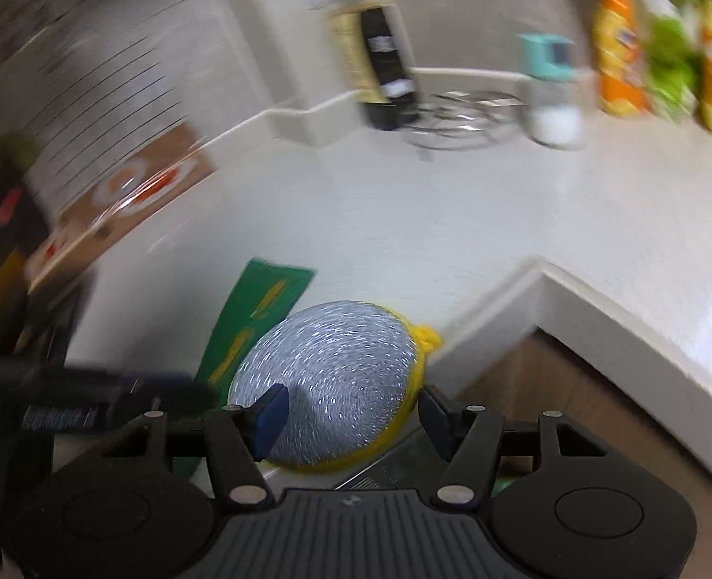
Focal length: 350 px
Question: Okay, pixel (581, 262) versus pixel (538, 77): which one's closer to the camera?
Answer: pixel (581, 262)

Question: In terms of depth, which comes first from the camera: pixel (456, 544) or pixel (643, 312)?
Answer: pixel (456, 544)

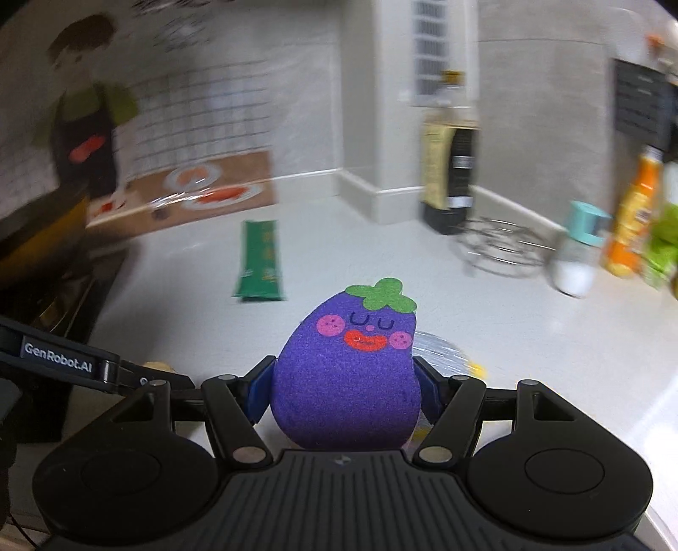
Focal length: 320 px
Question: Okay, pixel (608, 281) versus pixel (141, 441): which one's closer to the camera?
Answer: pixel (141, 441)

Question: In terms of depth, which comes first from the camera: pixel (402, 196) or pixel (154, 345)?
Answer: pixel (154, 345)

